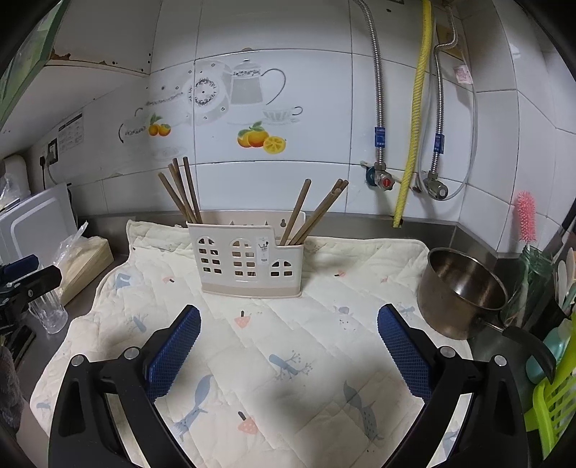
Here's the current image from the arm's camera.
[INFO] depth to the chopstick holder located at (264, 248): 0.347 metres.
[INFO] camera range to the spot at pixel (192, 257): 0.480 metres.
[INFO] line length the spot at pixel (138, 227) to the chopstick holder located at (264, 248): 0.349 metres.
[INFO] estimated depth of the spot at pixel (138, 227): 0.455 metres.
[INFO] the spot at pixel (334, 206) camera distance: 0.470 metres.
